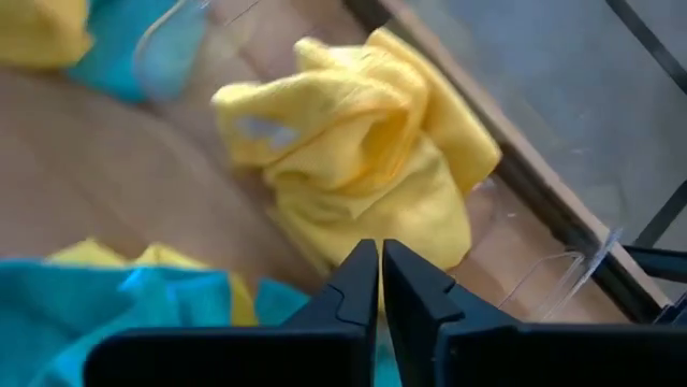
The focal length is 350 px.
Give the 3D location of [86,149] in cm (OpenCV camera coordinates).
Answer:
(-19.6, -3.3, 25.6)

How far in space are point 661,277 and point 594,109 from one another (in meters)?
1.243

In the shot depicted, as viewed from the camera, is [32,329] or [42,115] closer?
[32,329]

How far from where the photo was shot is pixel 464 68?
29.6 centimetres

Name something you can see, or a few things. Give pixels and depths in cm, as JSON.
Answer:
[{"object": "bunched yellow microfiber towel", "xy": [365, 151], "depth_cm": 22.8}]

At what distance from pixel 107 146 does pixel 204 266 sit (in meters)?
0.114

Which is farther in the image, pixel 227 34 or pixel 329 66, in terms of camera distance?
pixel 227 34

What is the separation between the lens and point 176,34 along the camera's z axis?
0.248 metres

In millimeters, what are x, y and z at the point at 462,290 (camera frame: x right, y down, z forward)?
(23, 20, 72)

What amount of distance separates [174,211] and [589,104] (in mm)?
1523

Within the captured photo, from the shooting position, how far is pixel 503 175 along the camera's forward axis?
30.4 cm

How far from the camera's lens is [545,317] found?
30.6 cm

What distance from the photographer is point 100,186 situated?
255 mm

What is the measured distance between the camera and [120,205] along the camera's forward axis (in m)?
0.257

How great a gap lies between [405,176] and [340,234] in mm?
61

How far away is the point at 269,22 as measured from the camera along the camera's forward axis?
28.5 centimetres

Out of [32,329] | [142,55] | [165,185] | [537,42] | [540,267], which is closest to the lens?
[32,329]

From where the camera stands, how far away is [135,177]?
0.260 meters
